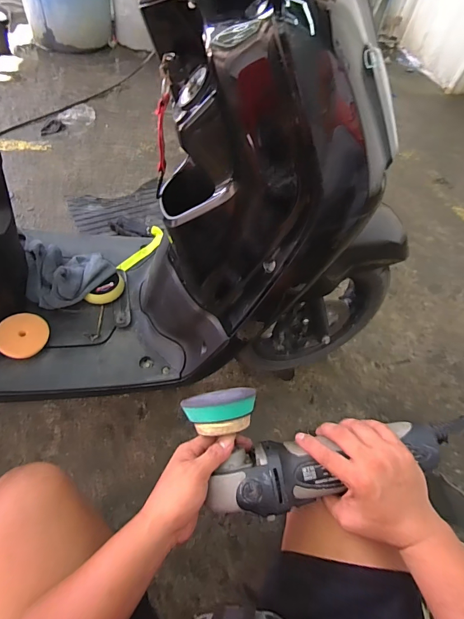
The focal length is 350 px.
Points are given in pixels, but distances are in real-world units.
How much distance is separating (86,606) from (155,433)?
58.4 cm

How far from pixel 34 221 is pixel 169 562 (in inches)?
45.43

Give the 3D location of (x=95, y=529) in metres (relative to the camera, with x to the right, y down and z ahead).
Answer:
(-0.162, 0.257, 0.427)

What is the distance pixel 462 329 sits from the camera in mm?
1265

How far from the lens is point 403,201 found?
1.528 m

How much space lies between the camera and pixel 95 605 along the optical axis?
34.0 cm

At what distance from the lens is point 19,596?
1.158 feet

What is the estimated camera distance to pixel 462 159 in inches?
68.48

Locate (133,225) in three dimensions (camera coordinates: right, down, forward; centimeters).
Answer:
(-37.5, -32.0, 128.4)

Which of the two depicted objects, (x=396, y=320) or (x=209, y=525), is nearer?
(x=209, y=525)

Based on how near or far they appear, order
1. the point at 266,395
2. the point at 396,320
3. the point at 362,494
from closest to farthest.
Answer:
the point at 362,494 → the point at 266,395 → the point at 396,320

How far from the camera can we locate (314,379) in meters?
1.073

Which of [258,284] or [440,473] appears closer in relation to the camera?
[258,284]

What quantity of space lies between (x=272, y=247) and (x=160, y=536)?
1.136ft

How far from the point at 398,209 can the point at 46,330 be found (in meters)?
1.441

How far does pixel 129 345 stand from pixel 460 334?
43.58 inches

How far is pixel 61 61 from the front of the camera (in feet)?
6.726

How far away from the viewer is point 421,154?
174.8 centimetres

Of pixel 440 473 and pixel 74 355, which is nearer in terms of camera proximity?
pixel 74 355

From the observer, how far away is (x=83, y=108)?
1.751m

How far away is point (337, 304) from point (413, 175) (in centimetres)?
105.7

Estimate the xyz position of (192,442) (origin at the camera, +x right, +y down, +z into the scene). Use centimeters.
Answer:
(-5.1, 16.2, 44.6)

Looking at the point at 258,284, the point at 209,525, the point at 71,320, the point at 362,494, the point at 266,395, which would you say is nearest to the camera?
the point at 362,494
